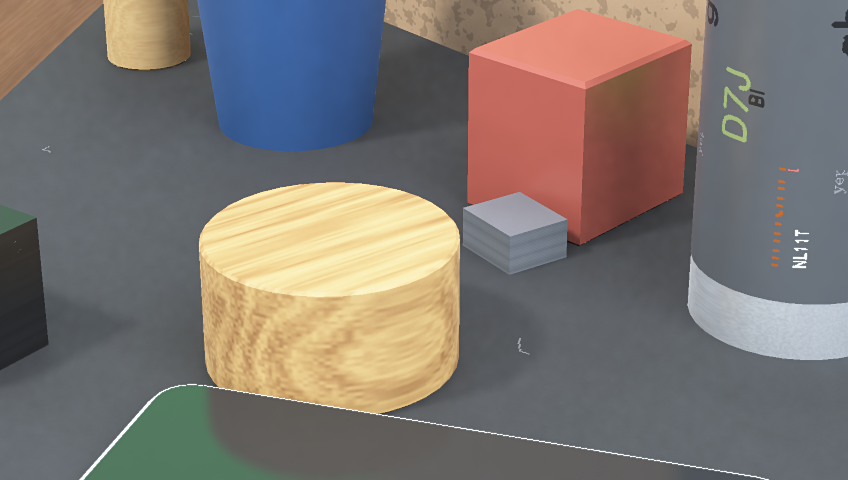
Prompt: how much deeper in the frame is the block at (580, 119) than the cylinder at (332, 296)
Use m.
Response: 0.079 metres

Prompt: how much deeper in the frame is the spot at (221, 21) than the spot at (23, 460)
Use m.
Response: 0.141 metres

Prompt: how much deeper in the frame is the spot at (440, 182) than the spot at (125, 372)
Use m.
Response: 0.100 metres

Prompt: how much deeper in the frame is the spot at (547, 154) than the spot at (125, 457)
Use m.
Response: 0.106 metres

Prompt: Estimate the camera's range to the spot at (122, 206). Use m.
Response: 0.556 metres

